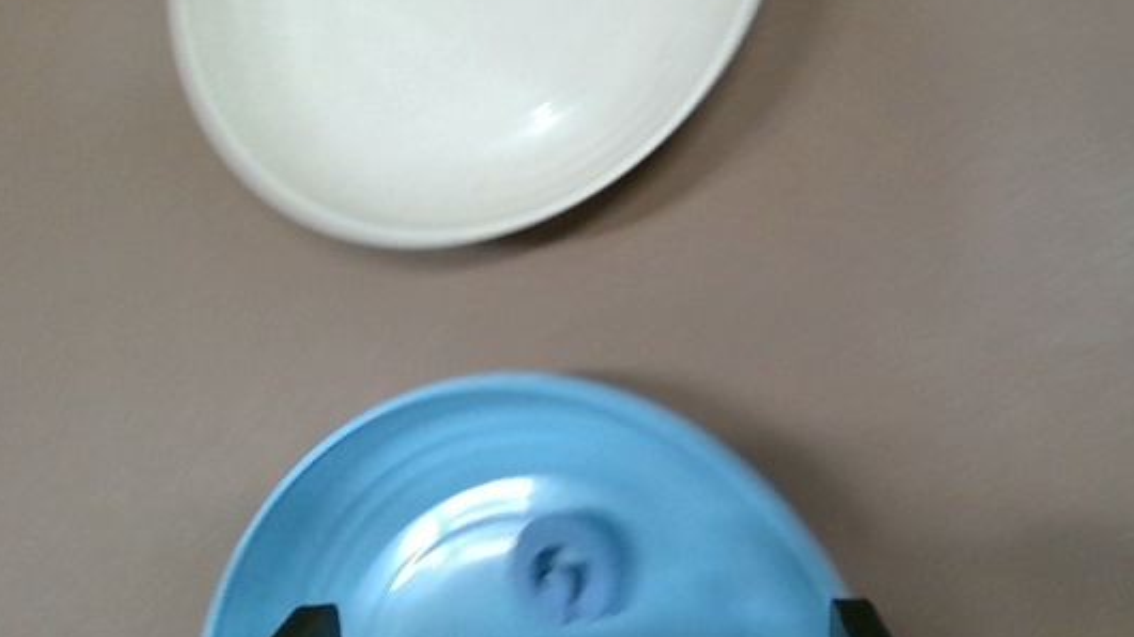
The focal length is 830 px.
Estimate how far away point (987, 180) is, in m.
0.225
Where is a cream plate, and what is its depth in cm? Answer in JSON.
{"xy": [454, 3], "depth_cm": 27.3}
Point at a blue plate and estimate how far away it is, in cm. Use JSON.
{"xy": [396, 522], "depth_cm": 24.4}
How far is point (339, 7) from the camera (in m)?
0.285
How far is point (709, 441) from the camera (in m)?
0.230
